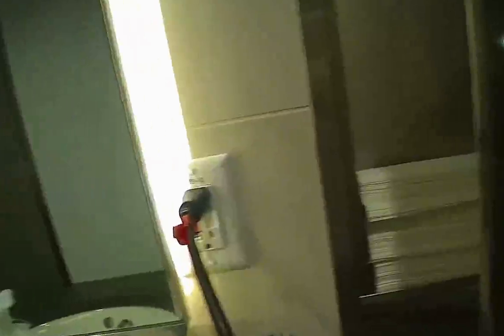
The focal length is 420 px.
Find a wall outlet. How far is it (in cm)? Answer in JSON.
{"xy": [219, 230], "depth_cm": 42.4}
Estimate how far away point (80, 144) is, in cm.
34.4
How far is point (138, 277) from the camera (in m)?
0.385
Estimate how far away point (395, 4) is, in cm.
37.8
